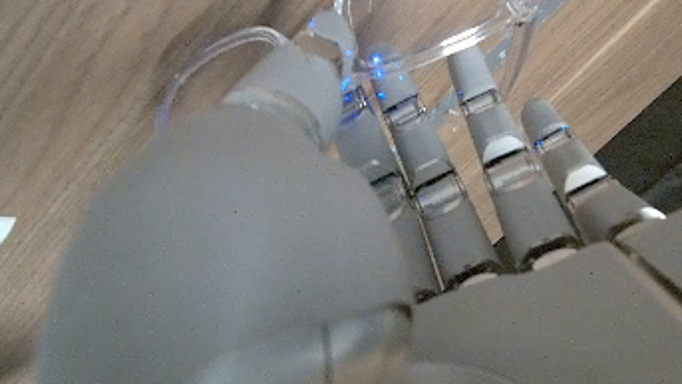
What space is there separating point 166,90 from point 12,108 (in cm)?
5.2

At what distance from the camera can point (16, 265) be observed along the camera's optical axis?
0.808 ft

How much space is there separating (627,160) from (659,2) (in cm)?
17.5

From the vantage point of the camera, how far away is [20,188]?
217mm

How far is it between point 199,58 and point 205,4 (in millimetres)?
24

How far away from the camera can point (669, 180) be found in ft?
1.37

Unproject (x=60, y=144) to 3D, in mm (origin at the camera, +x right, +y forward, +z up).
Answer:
(-114, 210, 19)

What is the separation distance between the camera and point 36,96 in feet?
0.63

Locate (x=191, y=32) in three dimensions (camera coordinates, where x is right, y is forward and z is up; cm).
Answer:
(-6.0, 19.7, 6.1)

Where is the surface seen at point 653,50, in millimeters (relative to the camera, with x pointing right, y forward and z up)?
(297, 372, 124)

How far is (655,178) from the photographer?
16.77 inches

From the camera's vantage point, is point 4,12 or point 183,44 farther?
point 183,44

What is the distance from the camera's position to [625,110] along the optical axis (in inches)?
17.05

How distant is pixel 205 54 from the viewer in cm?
20.7

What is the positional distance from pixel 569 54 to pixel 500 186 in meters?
0.28

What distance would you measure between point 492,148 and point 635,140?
440mm

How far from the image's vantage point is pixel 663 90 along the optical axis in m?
0.44

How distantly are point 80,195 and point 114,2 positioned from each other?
0.09 metres

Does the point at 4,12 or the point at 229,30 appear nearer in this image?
the point at 4,12

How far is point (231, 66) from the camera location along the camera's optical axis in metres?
0.22
